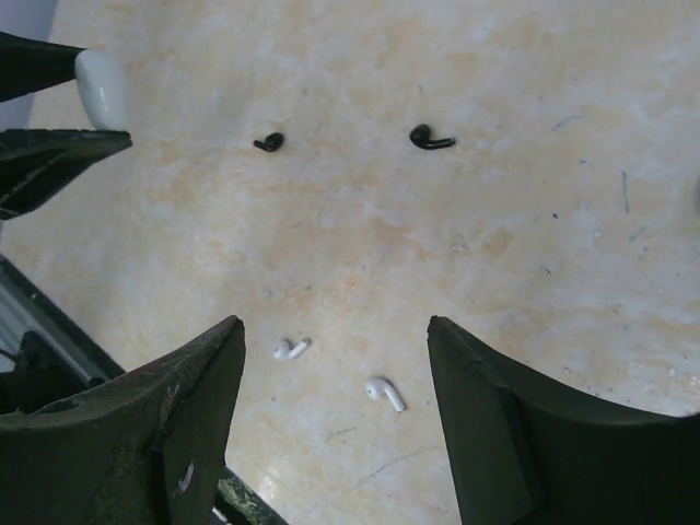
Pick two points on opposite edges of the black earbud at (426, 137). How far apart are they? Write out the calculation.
Real size ≈ 2.6 cm
Edges: (412, 131), (446, 147)
Apparent size = √((446 − 412)² + (147 − 131)²) = 38 px
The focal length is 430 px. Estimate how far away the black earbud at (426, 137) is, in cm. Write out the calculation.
Distance = focal length × real size ÷ apparent size = 430 × 2.6 ÷ 38 = 29.4 cm
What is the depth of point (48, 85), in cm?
26.1
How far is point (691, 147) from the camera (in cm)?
23.2
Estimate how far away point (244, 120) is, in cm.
39.8
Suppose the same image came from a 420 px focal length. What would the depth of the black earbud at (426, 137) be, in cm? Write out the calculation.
Distance = focal length × real size ÷ apparent size = 420 × 2.6 ÷ 38 = 28.7 cm
